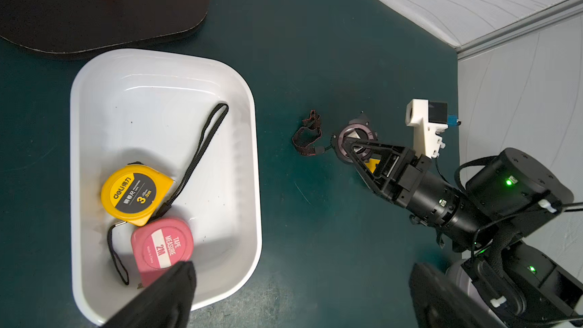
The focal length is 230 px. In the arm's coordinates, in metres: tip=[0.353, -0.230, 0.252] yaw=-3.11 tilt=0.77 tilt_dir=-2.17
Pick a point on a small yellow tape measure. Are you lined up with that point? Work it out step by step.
Small yellow tape measure: at (134, 190)
Where the gripper would land, going straight down: (214, 210)
Error right in the image ≈ -0.085 m
Error up in the image ≈ 0.029 m
Image right, in the arm's axes = (cos(yaw), sin(yaw)) = (cos(-3.11), sin(-3.11)) = (-1.000, -0.032)
Image up, in the arm's axes = (-sin(yaw), cos(yaw)) = (0.032, -1.000)
Move = error right × image right + error up × image up = -0.085 × (-1.000, -0.032) + 0.029 × (0.032, -1.000) = (0.086, -0.026) m
New position = tip + move = (0.353, -0.230) + (0.086, -0.026) = (0.439, -0.256) m
Length of the move = √(0.086² + (-0.026)²) = 0.090 m
Lined up (within 0.02 m)? 0.090 ≥ 0.02, so no
